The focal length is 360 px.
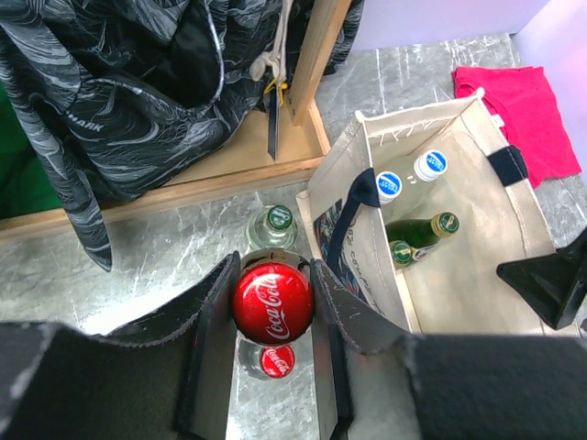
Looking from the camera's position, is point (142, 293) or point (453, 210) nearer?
point (453, 210)

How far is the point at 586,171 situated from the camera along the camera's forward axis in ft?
2.308

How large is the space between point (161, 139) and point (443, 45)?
673mm

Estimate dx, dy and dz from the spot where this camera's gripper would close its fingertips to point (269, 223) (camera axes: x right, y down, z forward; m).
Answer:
(-0.019, -0.017, 0.236)

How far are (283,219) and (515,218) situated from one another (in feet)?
0.807

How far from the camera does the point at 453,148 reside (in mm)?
412

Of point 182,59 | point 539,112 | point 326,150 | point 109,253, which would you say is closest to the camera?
point 182,59

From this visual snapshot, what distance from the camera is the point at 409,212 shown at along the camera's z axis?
481mm

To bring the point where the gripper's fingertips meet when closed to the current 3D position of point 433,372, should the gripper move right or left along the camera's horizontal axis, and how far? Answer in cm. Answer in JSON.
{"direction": "right", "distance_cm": 1.9}

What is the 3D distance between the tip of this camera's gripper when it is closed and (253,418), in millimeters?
80

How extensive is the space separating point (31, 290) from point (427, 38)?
2.641 ft

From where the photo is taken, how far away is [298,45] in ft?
1.656

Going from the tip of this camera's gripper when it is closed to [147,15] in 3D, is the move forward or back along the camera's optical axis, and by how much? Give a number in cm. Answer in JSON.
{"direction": "forward", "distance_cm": 6.1}

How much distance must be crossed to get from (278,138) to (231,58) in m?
0.164

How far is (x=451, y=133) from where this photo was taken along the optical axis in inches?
15.84

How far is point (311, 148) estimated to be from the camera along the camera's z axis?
593 mm

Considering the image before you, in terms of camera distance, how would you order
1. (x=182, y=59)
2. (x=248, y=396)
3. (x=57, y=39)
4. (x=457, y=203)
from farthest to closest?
1. (x=457, y=203)
2. (x=182, y=59)
3. (x=57, y=39)
4. (x=248, y=396)

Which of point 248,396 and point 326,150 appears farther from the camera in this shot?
point 326,150

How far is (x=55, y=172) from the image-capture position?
0.261 m

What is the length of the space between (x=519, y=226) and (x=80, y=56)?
1.355ft

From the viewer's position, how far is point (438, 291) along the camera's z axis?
0.503 m

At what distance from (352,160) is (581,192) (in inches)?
23.38

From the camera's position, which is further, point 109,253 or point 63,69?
point 109,253

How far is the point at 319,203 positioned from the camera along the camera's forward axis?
503mm

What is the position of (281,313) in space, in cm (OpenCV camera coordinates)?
(-0.3, 2.2, 8.8)

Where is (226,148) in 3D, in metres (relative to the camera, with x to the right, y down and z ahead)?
(-0.105, -0.118, 0.572)

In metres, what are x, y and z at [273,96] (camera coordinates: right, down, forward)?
(-0.026, -0.177, 0.506)
